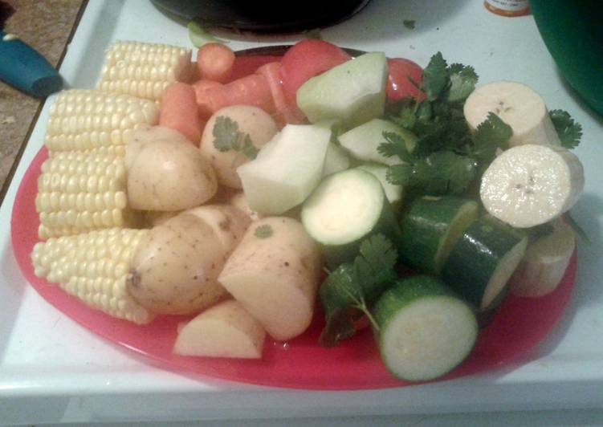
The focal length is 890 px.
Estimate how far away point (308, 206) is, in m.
0.49
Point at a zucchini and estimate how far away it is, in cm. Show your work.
Location: (423, 329)
Endpoints: (403, 280), (442, 375)
Apparent size = √((442 − 403)² + (375 − 280)²) = 103 px
Physical size ≈ 5.0 cm
Distance = focal length × physical size ÷ apparent size = 890 × 5.0 ÷ 103 = 43.2 cm
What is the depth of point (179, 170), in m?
0.50
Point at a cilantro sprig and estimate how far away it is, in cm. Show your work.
Location: (356, 288)
Endpoints: (321, 345), (387, 239)
Apparent size = √((387 − 321)² + (345 − 239)²) = 125 px
Physical size ≈ 6.4 cm
Distance = focal length × physical size ÷ apparent size = 890 × 6.4 ÷ 125 = 45.6 cm
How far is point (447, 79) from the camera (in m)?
0.51
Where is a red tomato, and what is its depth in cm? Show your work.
Location: (307, 63)
Endpoints: (283, 81), (336, 46)
Apparent size = √((336 − 283)² + (81 − 46)²) = 64 px
Physical size ≈ 4.1 cm
Distance = focal length × physical size ÷ apparent size = 890 × 4.1 ÷ 64 = 57.0 cm
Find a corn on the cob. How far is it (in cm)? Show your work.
Location: (94, 270)
Endpoints: (41, 242), (152, 315)
Apparent size = √((152 − 41)² + (315 − 242)²) = 133 px
Physical size ≈ 7.3 cm
Distance = focal length × physical size ÷ apparent size = 890 × 7.3 ÷ 133 = 48.8 cm
